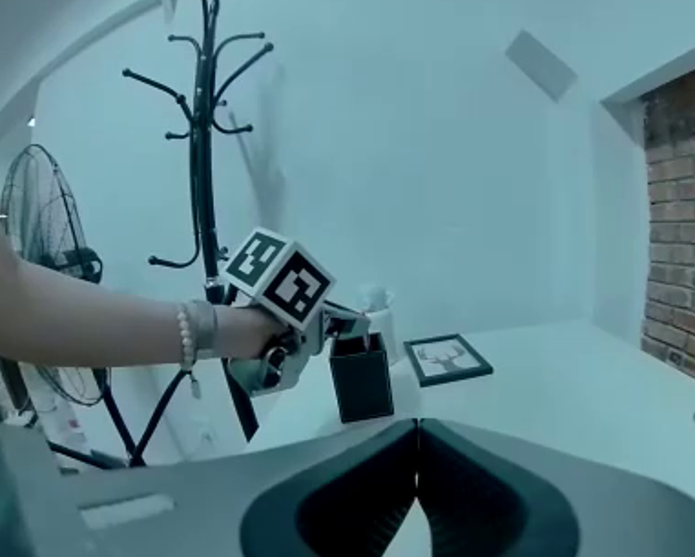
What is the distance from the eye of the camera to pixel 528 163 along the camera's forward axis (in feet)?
2.188

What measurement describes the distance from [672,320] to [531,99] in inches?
30.43

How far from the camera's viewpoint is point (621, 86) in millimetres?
381

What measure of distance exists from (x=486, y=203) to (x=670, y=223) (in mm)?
525

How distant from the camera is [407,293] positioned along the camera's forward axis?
2.589 feet

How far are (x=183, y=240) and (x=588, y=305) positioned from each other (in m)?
1.241

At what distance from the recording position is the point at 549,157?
649 millimetres

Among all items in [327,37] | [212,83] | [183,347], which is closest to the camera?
[183,347]

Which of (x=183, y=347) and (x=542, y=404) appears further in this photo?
(x=542, y=404)

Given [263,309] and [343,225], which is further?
[343,225]

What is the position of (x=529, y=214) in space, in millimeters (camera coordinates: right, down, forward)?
(529, -198, 687)

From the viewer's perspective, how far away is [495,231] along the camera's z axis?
2.346ft

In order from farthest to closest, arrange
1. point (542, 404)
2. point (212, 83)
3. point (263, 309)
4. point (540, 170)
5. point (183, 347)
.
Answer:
1. point (540, 170)
2. point (212, 83)
3. point (542, 404)
4. point (263, 309)
5. point (183, 347)

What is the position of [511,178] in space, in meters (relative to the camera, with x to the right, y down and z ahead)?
(0.465, -0.304, 0.684)

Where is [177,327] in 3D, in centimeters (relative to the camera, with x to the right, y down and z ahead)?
(-15.4, 4.2, 24.1)

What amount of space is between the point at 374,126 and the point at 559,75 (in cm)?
56.2

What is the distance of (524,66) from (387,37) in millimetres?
430

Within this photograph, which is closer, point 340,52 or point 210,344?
point 210,344

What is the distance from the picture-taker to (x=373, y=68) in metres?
0.717

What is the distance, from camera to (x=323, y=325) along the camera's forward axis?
30.2cm

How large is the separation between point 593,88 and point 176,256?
1343 millimetres

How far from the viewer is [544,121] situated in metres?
0.636

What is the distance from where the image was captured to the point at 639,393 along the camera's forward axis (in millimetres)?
263
